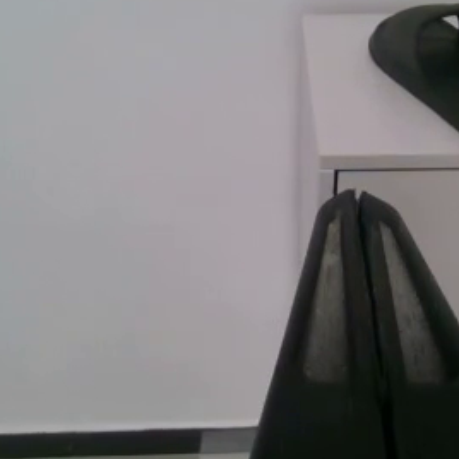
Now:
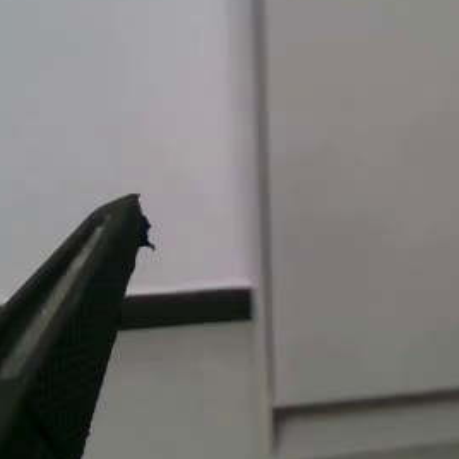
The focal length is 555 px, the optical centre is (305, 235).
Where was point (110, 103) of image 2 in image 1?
[186, 293]
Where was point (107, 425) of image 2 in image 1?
out of view
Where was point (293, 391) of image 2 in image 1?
out of view
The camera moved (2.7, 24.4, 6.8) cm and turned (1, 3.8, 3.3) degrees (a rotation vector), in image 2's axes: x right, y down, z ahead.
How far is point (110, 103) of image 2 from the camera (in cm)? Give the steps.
In image 1: (186, 293)
Lens distortion: small
With the camera's turn undone = (186, 293) rotated by (-1, -3.8, -3.3) degrees = (151, 312)
Disparity in y = 312 - 103 = 209 px
Pixels from centre = 312 - 235 = 77 px
Depth = (focal length * move down - pixels from centre * move ahead) / disparity = (555 * 24.4 - 77 * 6.8) / 209 = (13542 - 523.6) / 209 = 13018.4 / 209 = 62.3 cm
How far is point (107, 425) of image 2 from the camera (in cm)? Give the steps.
In image 1: out of view, so can't triangulate
Depth by eye: about 70.9 cm
